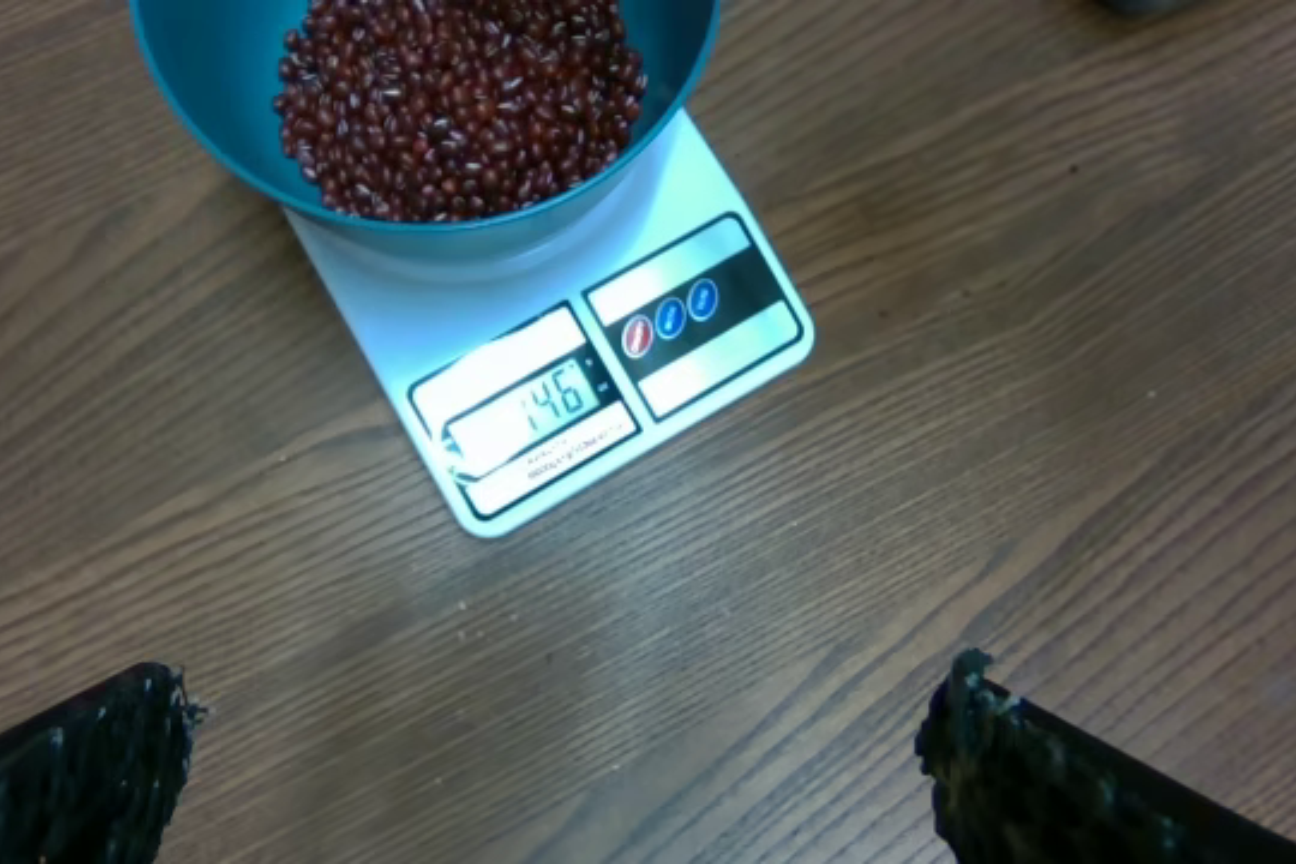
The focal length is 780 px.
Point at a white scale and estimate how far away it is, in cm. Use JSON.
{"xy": [553, 351], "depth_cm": 28.7}
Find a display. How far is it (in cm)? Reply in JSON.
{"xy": [536, 409], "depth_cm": 28.6}
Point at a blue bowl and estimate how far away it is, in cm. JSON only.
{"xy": [212, 39], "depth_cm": 24.6}
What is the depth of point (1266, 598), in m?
0.301
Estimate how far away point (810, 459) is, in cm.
30.4
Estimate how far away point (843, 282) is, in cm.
31.7
